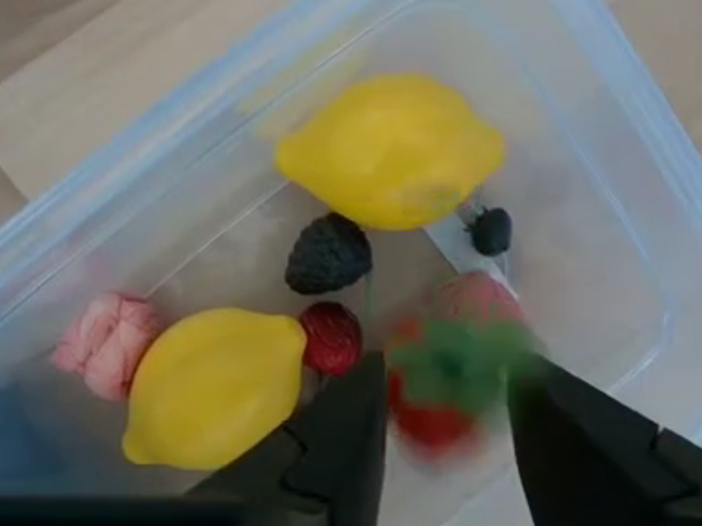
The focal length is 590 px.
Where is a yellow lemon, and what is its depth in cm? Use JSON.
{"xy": [395, 151], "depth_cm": 15.6}
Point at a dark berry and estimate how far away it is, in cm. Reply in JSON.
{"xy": [330, 259], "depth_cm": 17.5}
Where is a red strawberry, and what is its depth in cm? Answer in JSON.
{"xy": [330, 323], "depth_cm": 18.0}
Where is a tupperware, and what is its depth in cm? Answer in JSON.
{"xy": [682, 286], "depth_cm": 22.1}
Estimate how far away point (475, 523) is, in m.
0.223
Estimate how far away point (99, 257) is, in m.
0.184
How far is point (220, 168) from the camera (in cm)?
18.6
